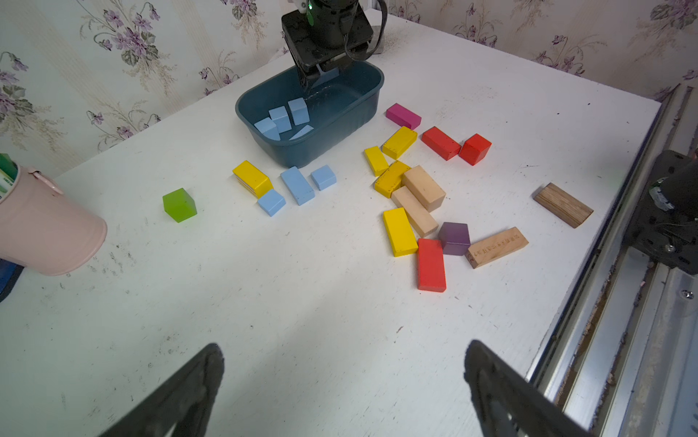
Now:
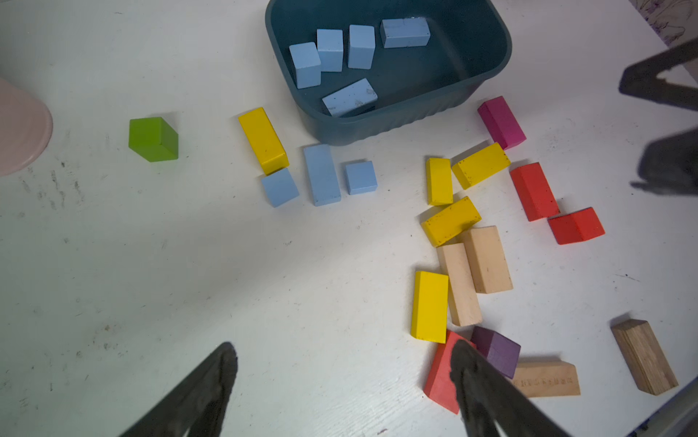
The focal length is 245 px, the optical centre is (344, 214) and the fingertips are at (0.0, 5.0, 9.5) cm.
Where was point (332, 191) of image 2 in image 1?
[308, 192]
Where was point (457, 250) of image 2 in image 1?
[402, 191]
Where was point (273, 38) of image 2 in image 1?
[243, 118]
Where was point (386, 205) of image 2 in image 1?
[347, 187]
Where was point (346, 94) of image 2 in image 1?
[297, 134]
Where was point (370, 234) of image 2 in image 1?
[343, 207]
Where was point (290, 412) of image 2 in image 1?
[324, 343]
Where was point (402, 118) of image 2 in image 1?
[338, 134]
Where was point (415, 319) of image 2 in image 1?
[392, 242]
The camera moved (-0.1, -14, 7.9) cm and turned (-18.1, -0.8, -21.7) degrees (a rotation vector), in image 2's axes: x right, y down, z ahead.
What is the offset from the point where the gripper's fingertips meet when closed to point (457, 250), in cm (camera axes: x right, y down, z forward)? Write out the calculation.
Match in image 1: (402, 191)
Lens distortion: small
With the camera's turn undone = (402, 191) rotated by (18.1, 0.8, 21.7) degrees = (430, 136)
Parallax in y = 136 − 250 = -114 px
Pixels from centre = 136 − 214 = -78 px
Depth = (focal length × move down − pixels from centre × move ahead) / parallax = (245 × (-14) − (-78) × 7.9) / (-114) = (-3430 − (-616.2)) / (-114) = -2813.8 / (-114) = 24.7 cm
Right of the camera ≈ 11.3 cm
Down from the camera ≈ 3.3 cm
Offset = (right, down, depth) − fingertips = (11.3, 3.3, 24.7) − (0.0, 5.0, 9.5) = (11.3, -1.7, 15.2) cm
Between the fingers? no
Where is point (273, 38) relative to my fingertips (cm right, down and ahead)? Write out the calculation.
Match in image 1: (243, 118)
Lens distortion: small
With the camera's turn undone = (243, 118) rotated by (18.1, 0.8, 21.7) degrees = (293, -26)
Parallax in y = -26 − 38 = -64 px
Pixels from centre = -26 − 214 = -240 px
Depth = (focal length × move down − pixels from centre × move ahead) / parallax = (245 × (-14) − (-240) × 7.9) / (-64) = (-3430 − (-1896)) / (-64) = -1534 / (-64) = 24.0 cm
Right of the camera ≈ -6.9 cm
Down from the camera ≈ -16.2 cm
Offset = (right, down, depth) − fingertips = (-6.9, -16.2, 24.0) − (0.0, 5.0, 9.5) = (-6.9, -21.2, 14.5) cm
Between the fingers? no
